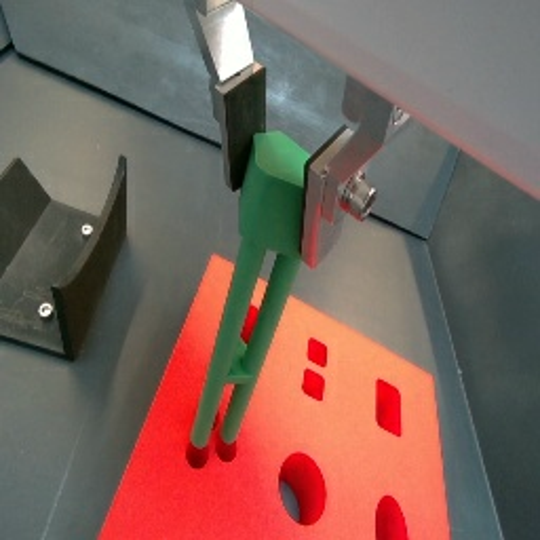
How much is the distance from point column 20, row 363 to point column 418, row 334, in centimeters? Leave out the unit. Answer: 41.8
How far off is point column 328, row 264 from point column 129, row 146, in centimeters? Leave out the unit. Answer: 27.8
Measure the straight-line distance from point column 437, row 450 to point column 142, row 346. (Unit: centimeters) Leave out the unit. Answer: 26.5
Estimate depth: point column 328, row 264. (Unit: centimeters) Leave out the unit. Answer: 42.5
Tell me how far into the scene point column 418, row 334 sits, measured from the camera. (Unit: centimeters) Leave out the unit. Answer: 41.4
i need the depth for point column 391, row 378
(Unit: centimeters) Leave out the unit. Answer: 29.9
